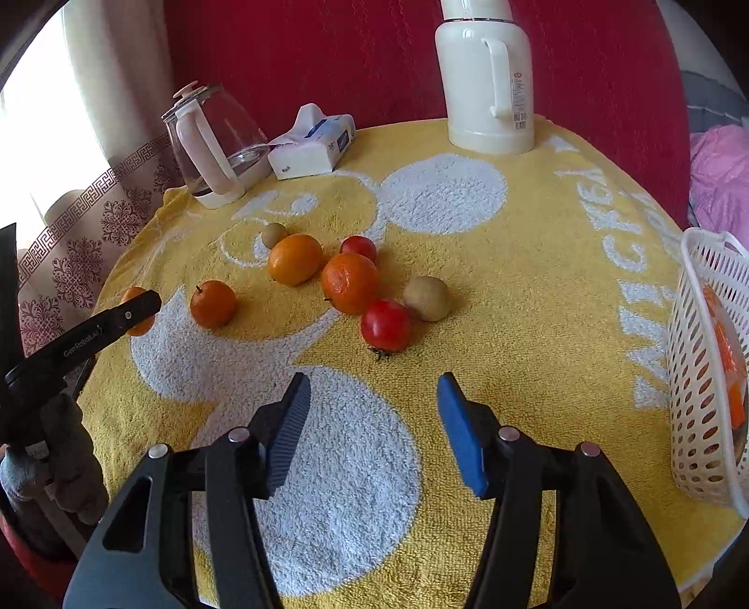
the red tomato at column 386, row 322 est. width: 2.8 centimetres
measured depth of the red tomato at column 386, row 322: 15.6 centimetres
